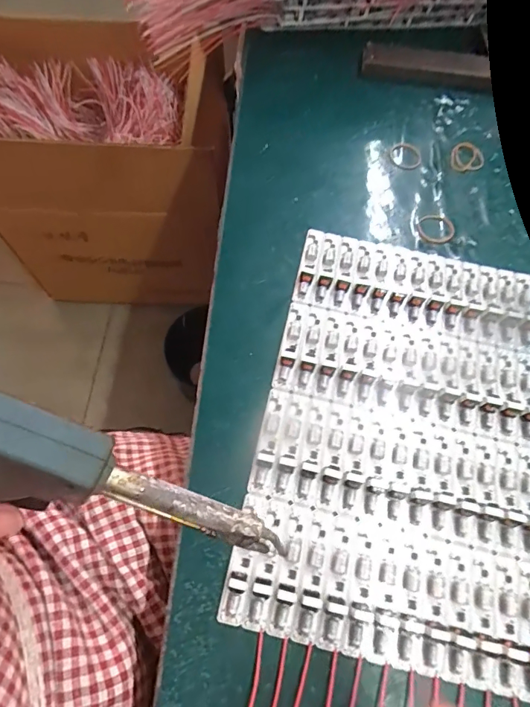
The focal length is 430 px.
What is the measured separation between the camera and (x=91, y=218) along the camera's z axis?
848 millimetres

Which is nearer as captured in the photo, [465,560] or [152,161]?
[465,560]

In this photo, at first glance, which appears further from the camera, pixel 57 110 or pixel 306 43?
pixel 57 110

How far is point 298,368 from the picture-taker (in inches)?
12.45

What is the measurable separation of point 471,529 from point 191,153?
64.1 cm

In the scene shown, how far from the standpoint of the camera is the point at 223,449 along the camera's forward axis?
296 millimetres

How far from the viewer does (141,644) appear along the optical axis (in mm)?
320

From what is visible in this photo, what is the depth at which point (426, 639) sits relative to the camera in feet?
0.828

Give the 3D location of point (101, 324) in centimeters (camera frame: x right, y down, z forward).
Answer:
(-45.2, -7.9, 117.8)

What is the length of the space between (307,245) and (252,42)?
290 mm

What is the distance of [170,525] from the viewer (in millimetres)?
332

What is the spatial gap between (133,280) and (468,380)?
0.876 metres

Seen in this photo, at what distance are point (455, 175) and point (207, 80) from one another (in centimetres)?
57.1

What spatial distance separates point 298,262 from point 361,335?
0.083 metres

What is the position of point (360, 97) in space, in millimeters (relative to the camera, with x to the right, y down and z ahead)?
(100, -267, 444)

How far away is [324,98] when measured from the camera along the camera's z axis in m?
0.445

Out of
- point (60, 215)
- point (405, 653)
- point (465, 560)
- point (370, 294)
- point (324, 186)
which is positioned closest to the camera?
point (405, 653)

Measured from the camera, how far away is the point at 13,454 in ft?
0.560

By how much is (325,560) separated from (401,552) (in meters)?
0.049

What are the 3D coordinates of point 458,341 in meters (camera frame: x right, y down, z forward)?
(0.151, -0.010, 0.332)

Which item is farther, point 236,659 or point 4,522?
point 236,659

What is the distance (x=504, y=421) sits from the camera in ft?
0.999

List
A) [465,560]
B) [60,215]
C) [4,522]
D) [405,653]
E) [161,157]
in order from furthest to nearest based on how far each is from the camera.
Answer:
[60,215] > [161,157] > [465,560] > [405,653] > [4,522]
